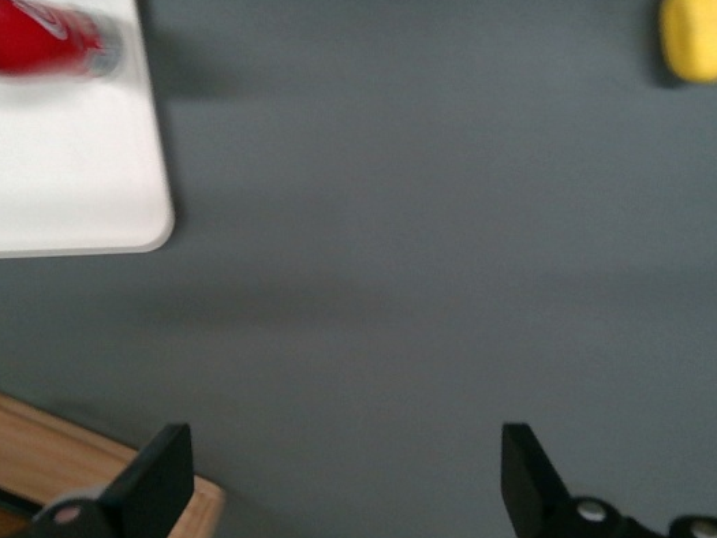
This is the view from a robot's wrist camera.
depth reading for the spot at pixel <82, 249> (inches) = 19.1
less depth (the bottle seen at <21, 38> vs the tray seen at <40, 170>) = bottle
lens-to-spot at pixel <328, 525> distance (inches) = 23.3
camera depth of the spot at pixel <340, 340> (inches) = 20.1
